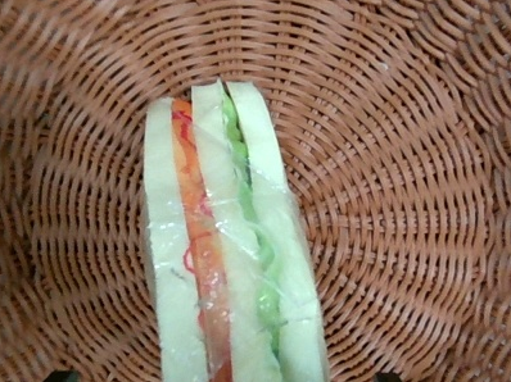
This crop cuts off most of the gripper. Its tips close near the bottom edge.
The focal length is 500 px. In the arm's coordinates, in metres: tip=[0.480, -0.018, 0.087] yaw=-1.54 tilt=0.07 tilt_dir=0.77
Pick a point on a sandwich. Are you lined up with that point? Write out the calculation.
Sandwich: at (231, 330)
Spot straight below the gripper: (229, 379)
Offset right in the image ≈ 0.003 m
Offset up in the image ≈ 0.023 m
Image right, in the arm's axes = (cos(yaw), sin(yaw)) = (cos(-1.54), sin(-1.54)) = (0.031, -1.000)
Image up, in the arm's axes = (-sin(yaw), cos(yaw)) = (1.000, 0.031)
Move = offset right × image right + offset up × image up = 0.003 × (0.031, -1.000) + 0.023 × (1.000, 0.031) = (0.023, -0.002) m
New position = tip + move = (0.480, -0.018) + (0.023, -0.002) = (0.503, -0.020) m
Length of the move = √(0.023² + (-0.002)²) = 0.023 m
Lined up (within 0.02 m)? 0.023 ≥ 0.02, so no
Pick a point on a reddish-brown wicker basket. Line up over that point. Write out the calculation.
Reddish-brown wicker basket: at (469, 163)
Spot straight below the gripper: (229, 379)
Offset right in the image ≈ 0.100 m
Offset up in the image ≈ 0.070 m
Image right, in the arm's axes = (cos(yaw), sin(yaw)) = (cos(-1.54), sin(-1.54)) = (0.031, -1.000)
Image up, in the arm's axes = (-sin(yaw), cos(yaw)) = (1.000, 0.031)
Move = offset right × image right + offset up × image up = 0.100 × (0.031, -1.000) + 0.070 × (1.000, 0.031) = (0.073, -0.098) m
New position = tip + move = (0.480, -0.018) + (0.073, -0.098) = (0.553, -0.116) m
Length of the move = √(0.073² + (-0.098)²) = 0.122 m
Lined up already (within 0.02 m)? 0.122 ≥ 0.02, so no
